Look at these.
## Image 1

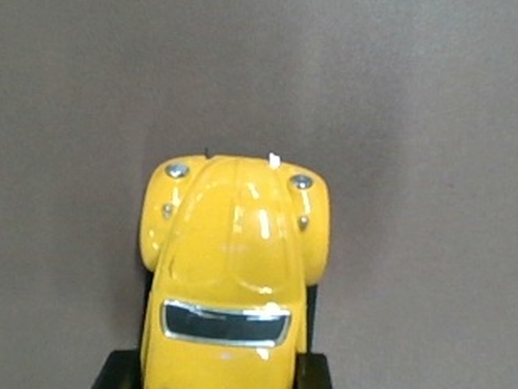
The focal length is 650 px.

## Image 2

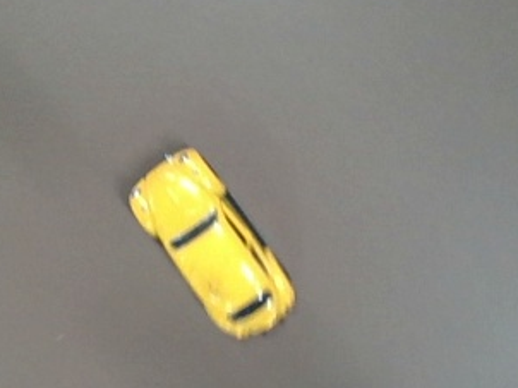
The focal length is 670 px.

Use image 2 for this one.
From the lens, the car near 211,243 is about 33.5cm away.
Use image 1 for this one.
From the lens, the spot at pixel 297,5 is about 17.4cm away.
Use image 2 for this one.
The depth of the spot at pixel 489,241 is 37.2cm.
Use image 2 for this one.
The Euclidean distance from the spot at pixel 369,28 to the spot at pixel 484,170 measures 9.5cm.
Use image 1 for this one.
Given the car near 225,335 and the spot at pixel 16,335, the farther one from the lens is the spot at pixel 16,335.
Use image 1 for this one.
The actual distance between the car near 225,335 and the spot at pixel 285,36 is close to 8.1cm.
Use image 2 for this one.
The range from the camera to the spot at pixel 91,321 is 37.2cm.
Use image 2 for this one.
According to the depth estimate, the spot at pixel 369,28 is 35.8cm from the camera.
